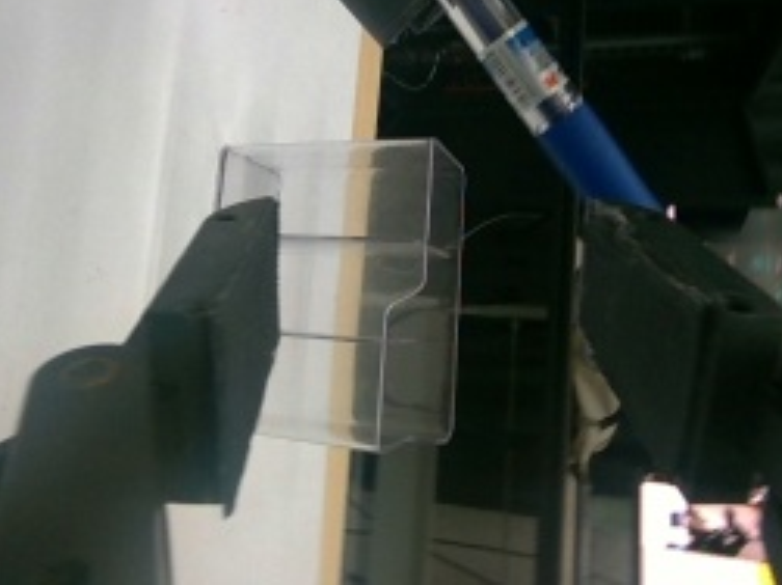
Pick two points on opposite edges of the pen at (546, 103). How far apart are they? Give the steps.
Physical size ≈ 1.2 cm
Edges: (524, 120), (571, 85)
Size in pixels = sqrt((571 - 524)^2 + (120 - 85)^2) = 59 px
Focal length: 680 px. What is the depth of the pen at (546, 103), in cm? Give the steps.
Distance from the camera = focal length * physical size / size in pixels = 680 * 1.2 / 59 = 13.8 cm
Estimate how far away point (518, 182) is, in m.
1.703
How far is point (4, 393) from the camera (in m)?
0.204
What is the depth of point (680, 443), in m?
0.074
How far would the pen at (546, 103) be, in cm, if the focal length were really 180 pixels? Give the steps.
Distance from the camera = focal length * physical size / size in pixels = 180 * 1.2 / 59 = 3.7 cm
